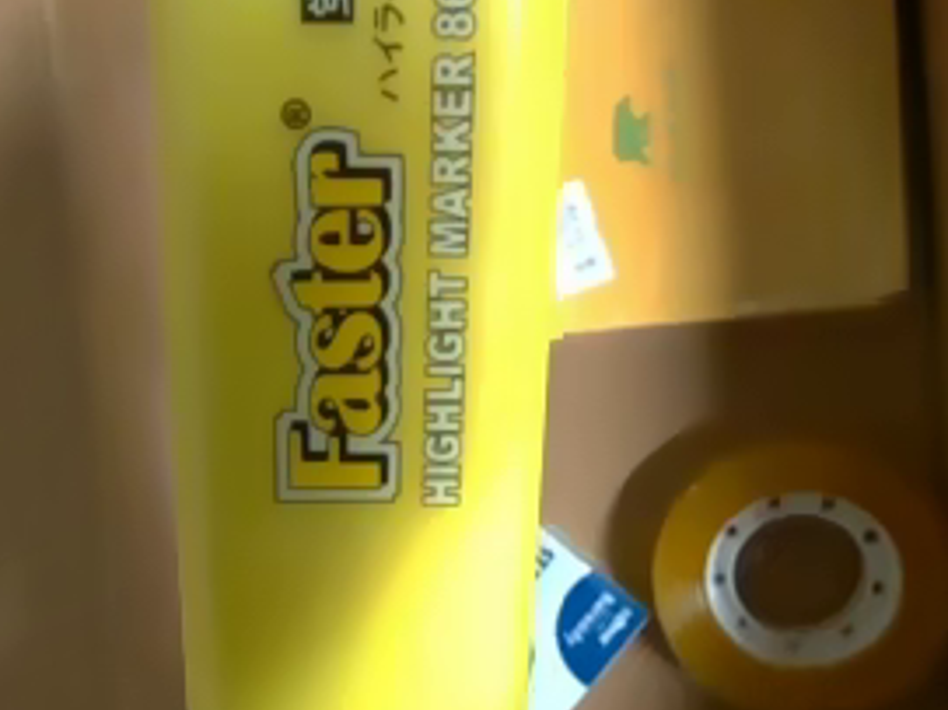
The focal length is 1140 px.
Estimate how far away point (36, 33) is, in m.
0.168
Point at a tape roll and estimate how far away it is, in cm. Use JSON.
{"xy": [802, 568], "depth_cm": 22.6}
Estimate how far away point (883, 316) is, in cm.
22.4
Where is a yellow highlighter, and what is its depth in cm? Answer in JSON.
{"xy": [358, 379], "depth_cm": 6.8}
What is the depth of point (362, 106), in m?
0.064
